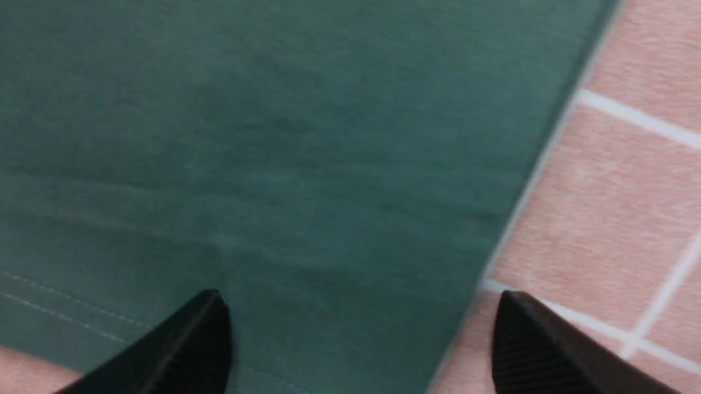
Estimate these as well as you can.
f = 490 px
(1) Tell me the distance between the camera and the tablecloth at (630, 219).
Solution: 11.3 cm
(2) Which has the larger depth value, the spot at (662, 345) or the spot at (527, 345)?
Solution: The spot at (662, 345)
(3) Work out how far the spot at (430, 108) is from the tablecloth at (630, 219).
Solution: 5.3 cm
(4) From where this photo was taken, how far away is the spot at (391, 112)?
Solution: 10.6 cm
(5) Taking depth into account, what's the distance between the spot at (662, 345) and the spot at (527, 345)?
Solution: 4.7 cm
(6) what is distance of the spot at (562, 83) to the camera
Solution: 10.4 cm
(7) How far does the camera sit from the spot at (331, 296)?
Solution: 11.9 cm
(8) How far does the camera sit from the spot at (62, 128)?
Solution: 10.8 cm
